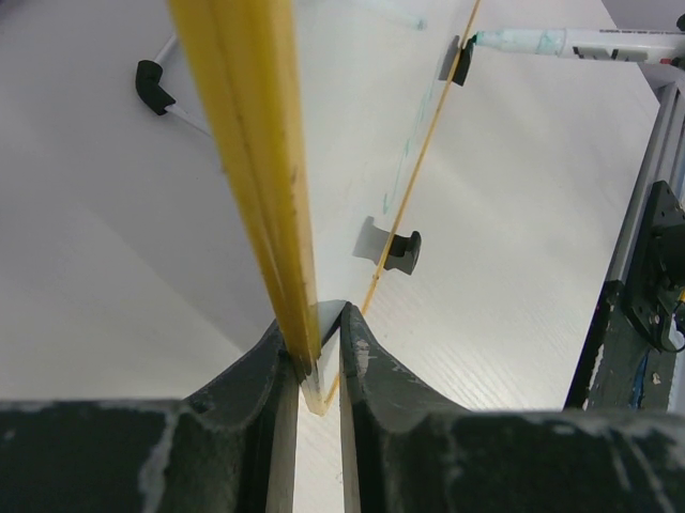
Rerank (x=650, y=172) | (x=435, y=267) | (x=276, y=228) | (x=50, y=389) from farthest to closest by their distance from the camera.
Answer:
(x=650, y=172) > (x=435, y=267) > (x=50, y=389) > (x=276, y=228)

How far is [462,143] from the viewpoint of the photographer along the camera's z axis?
34.5 centimetres

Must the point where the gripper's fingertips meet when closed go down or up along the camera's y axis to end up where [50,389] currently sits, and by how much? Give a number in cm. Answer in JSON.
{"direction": "down", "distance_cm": 3.1}

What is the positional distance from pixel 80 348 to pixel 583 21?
57.7 cm

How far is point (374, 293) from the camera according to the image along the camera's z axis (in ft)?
0.88

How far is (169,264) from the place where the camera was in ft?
0.67

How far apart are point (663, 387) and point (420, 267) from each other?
315mm

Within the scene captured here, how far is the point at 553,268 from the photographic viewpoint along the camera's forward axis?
0.39 metres

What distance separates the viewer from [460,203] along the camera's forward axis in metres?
0.33

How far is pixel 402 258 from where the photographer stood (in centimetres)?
26.7

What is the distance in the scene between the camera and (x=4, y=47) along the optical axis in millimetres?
181

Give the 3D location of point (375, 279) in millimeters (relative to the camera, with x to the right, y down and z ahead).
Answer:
(19, 13, 270)

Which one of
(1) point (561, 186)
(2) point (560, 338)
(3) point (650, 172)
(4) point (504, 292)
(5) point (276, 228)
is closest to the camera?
(5) point (276, 228)

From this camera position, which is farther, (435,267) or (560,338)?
(560,338)

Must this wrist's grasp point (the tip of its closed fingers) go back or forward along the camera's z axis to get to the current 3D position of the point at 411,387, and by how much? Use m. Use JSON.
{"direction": "back", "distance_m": 0.065}

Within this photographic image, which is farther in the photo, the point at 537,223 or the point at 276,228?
the point at 537,223

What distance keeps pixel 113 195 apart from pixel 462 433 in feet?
0.65

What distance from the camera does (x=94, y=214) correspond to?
19.0 centimetres

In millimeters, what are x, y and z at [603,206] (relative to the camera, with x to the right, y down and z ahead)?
(253, -48, 457)

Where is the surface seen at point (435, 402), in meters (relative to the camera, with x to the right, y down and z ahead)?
(0.015, 0.024, 0.077)

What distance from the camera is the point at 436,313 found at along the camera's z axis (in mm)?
295

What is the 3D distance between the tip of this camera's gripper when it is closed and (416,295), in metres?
0.15

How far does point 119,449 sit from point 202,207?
197 mm

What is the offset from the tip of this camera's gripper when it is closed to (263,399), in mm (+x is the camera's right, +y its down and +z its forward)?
(-5, 5, -72)

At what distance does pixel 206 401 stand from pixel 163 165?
0.16m

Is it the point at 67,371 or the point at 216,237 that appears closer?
the point at 67,371

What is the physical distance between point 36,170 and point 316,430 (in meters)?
0.17
